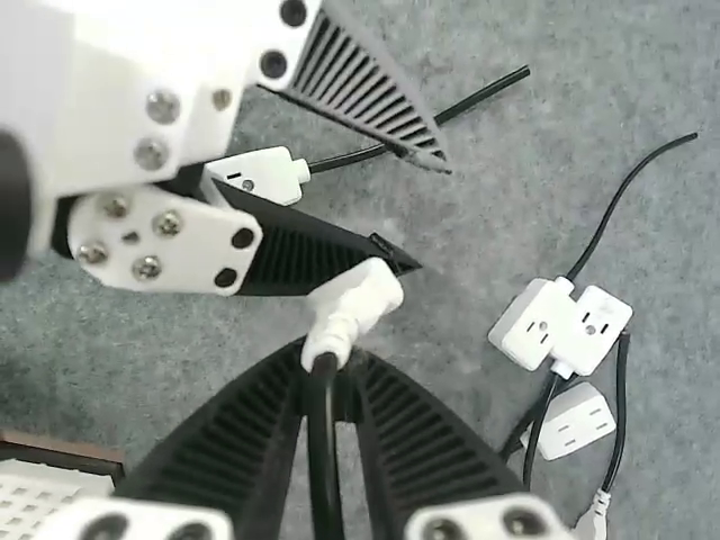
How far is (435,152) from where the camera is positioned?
0.471 ft

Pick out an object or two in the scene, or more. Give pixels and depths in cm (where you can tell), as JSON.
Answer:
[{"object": "black cable", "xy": [324, 451]}, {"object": "single socket", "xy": [264, 173], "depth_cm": 24.1}, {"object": "white plug", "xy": [351, 305], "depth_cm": 11.7}]

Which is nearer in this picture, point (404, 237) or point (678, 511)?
point (404, 237)

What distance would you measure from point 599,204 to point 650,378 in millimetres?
125

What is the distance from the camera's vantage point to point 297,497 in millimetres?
289

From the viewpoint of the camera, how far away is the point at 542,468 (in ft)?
1.077

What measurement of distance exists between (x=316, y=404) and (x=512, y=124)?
232 millimetres

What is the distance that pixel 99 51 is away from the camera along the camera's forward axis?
0.073 metres

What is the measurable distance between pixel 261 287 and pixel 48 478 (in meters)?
0.194

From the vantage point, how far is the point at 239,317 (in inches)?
10.49

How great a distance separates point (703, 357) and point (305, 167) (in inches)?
11.72

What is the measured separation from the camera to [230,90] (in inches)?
3.66

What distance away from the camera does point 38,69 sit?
7.1 cm

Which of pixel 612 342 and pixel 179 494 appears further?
pixel 612 342

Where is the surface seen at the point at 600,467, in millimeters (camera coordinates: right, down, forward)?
(153, 131, 339)

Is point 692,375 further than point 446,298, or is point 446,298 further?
point 692,375

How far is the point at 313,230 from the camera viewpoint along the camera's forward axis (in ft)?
0.459

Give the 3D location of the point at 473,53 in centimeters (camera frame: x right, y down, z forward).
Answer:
(5.6, -11.8, 27.5)
